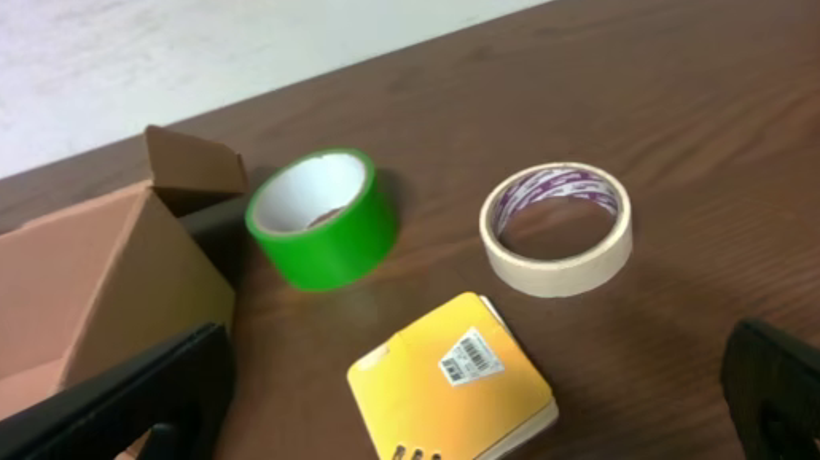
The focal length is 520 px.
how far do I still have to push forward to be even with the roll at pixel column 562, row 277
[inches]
That'd be 6.2 in.
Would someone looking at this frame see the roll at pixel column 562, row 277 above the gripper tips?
Yes.
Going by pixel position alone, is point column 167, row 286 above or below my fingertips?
Point column 167, row 286 appears above the fingertips in the picture.
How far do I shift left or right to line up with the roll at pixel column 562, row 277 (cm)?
Close to 4.6 cm to the right.
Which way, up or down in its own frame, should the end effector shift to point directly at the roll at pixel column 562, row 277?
Shift down.
